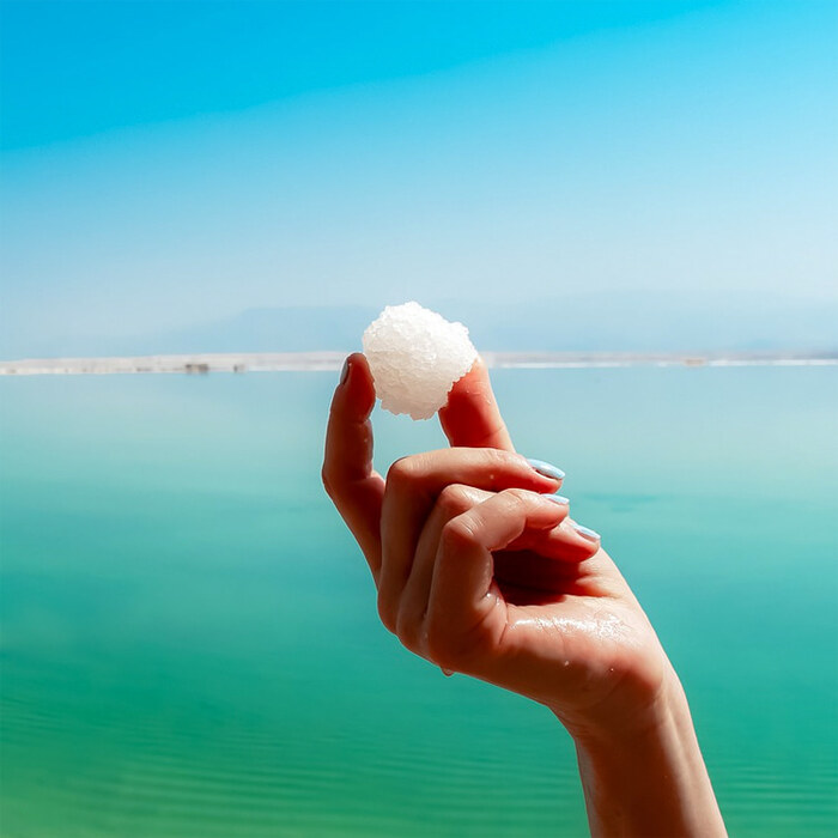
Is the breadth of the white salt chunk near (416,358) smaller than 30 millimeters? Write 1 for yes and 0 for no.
0
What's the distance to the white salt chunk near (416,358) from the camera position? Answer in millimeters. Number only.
444
